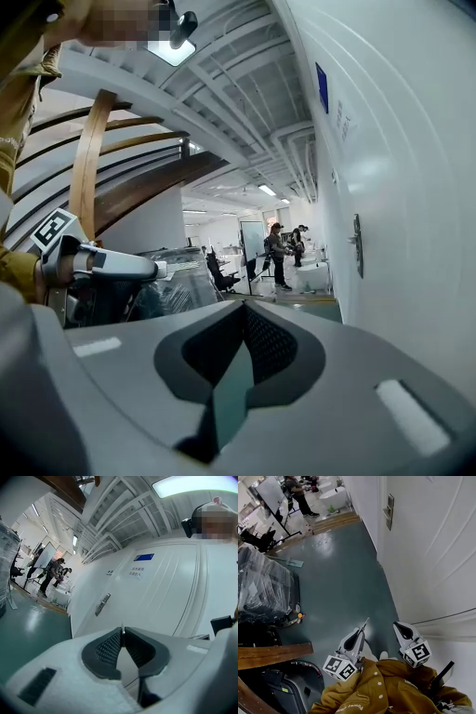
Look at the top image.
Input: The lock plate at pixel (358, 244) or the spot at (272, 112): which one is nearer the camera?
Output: The lock plate at pixel (358, 244)
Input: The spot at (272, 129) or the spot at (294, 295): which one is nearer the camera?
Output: The spot at (272, 129)
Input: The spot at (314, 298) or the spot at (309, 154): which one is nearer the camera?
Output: The spot at (309, 154)
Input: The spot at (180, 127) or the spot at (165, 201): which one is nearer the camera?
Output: The spot at (180, 127)
